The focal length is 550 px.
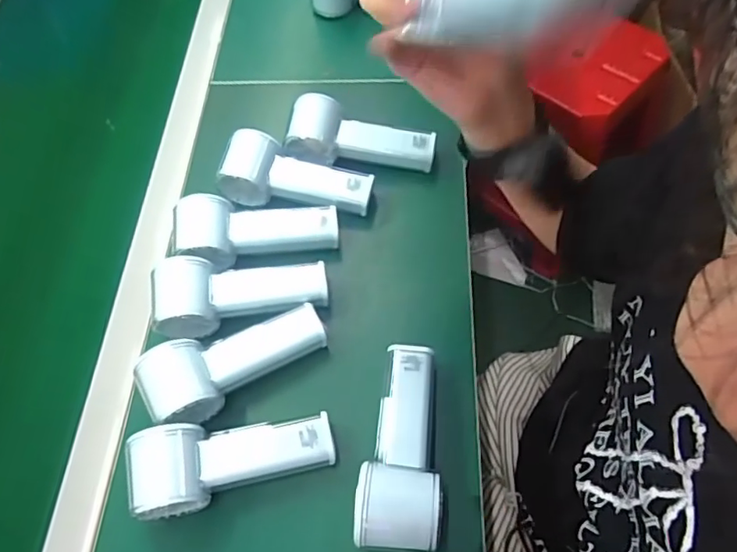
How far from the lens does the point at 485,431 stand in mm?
636

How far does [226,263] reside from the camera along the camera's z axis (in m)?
0.523

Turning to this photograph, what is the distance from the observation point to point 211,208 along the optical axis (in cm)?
51.6

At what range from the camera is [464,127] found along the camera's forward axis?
1.186 feet

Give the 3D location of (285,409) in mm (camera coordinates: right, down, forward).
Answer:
(-71, 115, 473)

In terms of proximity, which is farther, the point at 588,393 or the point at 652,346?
the point at 588,393

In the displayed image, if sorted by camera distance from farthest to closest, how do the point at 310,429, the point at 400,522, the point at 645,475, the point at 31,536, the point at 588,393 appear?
the point at 31,536
the point at 588,393
the point at 310,429
the point at 400,522
the point at 645,475

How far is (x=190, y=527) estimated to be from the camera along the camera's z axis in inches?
16.59

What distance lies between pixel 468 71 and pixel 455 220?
0.861 ft

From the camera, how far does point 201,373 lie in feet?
1.455

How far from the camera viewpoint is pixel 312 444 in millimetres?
423

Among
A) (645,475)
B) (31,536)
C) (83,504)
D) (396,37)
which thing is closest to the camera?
(396,37)

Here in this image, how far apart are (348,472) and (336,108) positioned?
35.4 centimetres

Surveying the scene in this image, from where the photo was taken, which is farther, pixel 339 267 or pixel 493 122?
pixel 339 267

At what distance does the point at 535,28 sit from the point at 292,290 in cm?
28.7

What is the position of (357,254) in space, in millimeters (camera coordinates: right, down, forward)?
(-10, -21, 550)

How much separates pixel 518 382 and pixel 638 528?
31.0 cm

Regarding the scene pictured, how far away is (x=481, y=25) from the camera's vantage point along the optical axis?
0.292 metres

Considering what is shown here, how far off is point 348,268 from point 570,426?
26.1 centimetres

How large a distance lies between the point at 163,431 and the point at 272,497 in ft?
0.324

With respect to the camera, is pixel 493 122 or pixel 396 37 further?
pixel 493 122

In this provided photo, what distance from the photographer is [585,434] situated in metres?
0.518

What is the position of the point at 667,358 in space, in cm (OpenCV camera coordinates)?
(17.3, 4.8, 32.0)
